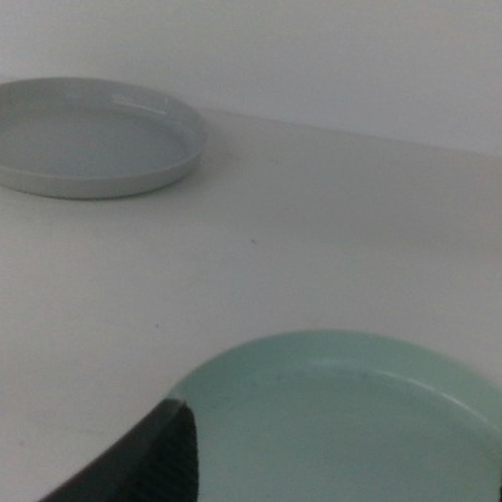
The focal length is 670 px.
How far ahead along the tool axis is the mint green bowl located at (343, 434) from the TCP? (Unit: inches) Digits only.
6.5
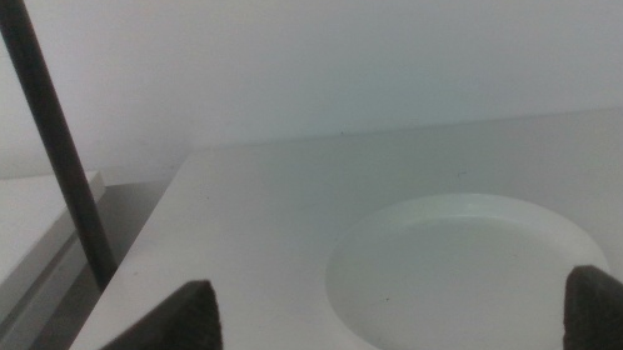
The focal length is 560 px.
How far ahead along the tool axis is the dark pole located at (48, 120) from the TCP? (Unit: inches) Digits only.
11.6
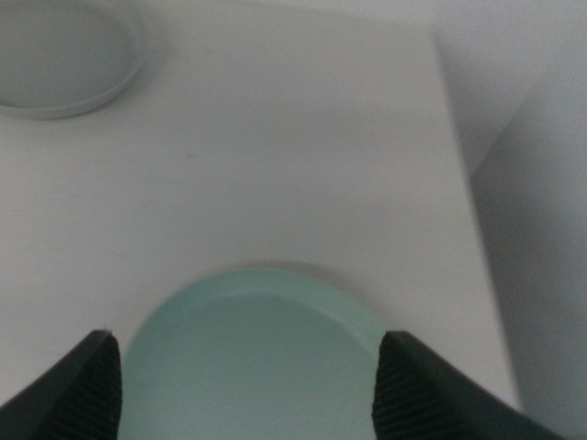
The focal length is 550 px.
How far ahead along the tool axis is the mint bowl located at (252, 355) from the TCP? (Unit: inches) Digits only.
8.1
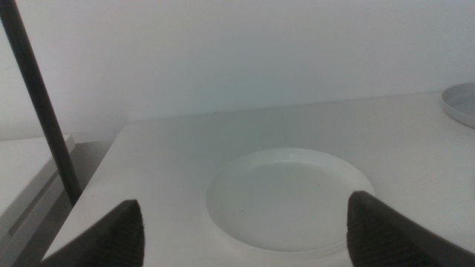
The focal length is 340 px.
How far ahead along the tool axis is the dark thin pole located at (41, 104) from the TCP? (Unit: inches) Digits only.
11.6
